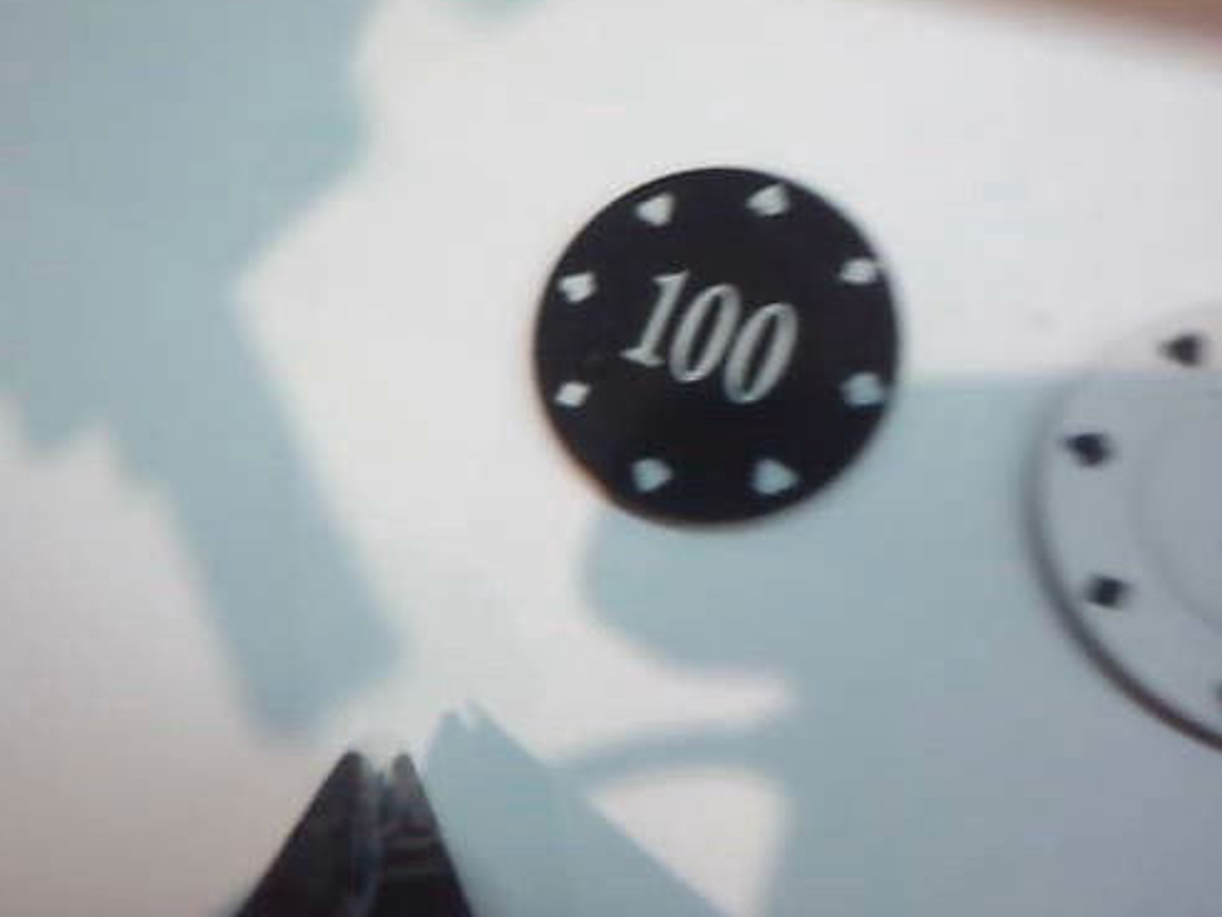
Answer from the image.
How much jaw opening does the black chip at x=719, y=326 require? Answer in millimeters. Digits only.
38
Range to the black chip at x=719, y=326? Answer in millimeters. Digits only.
121
